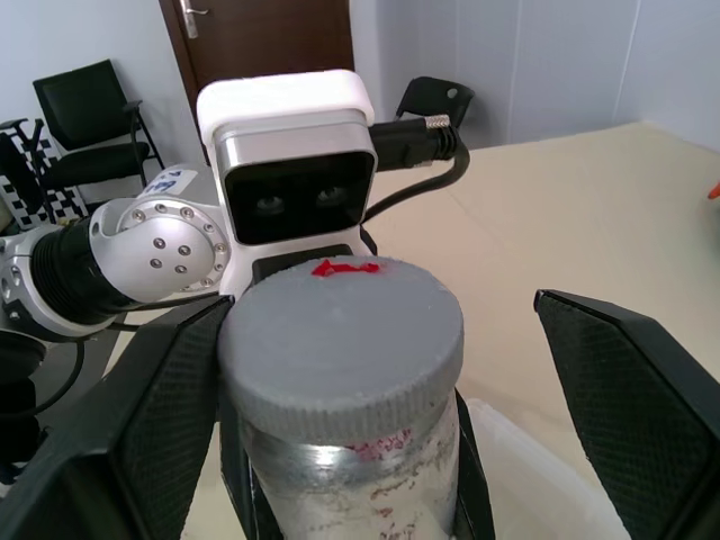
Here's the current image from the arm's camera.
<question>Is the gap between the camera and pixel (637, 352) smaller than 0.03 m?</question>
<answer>No</answer>
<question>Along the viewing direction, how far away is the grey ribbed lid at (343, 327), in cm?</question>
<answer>That's 7.8 cm.</answer>
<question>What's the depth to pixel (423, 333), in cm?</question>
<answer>Looks like 7.5 cm.</answer>
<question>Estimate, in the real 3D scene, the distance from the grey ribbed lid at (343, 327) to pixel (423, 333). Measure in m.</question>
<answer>Around 0.014 m, point to point.</answer>
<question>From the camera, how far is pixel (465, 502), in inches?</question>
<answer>Roughly 3.8 in.</answer>
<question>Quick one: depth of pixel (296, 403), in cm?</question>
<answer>Looks like 6.7 cm.</answer>
